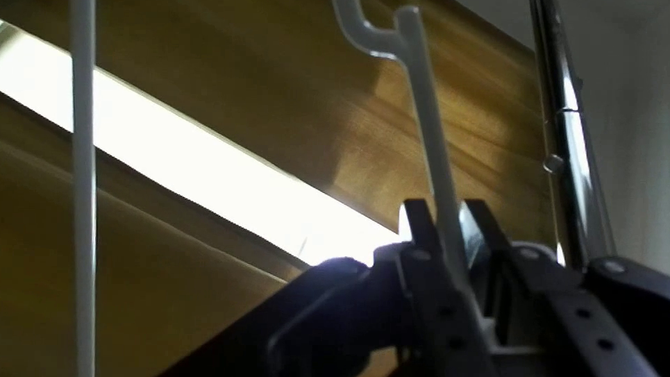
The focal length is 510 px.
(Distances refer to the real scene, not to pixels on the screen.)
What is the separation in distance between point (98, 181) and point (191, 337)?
14.84 inches

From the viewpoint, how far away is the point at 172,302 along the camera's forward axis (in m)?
1.022

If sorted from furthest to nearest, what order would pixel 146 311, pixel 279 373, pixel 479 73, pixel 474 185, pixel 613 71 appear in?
pixel 613 71, pixel 479 73, pixel 474 185, pixel 146 311, pixel 279 373

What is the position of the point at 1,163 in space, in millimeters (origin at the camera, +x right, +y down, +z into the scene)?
(-642, -49, 999)

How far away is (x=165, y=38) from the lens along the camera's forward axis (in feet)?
4.152

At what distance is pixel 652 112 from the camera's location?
79.61 inches

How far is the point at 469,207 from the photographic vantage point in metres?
0.158

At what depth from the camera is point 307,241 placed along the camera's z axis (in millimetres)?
1220

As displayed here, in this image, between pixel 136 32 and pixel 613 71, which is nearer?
pixel 136 32

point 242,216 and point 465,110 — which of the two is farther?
point 465,110

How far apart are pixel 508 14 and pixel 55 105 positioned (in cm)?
150.8

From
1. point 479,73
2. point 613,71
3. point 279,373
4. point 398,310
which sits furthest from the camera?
point 613,71

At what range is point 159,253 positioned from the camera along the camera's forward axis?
1033 millimetres

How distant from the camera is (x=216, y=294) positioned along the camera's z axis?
41.31 inches

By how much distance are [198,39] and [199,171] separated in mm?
346

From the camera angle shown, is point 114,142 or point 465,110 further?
point 465,110

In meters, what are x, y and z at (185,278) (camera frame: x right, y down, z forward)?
(-0.301, 0.180, 1.037)

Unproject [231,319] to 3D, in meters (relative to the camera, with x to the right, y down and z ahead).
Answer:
(-0.209, 0.265, 1.046)

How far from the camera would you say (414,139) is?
1429 mm

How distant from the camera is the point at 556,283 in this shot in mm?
111

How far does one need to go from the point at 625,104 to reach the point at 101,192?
2083 millimetres

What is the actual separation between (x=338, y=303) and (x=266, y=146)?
1.165 metres

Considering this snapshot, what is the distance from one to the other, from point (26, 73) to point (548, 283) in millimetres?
1340
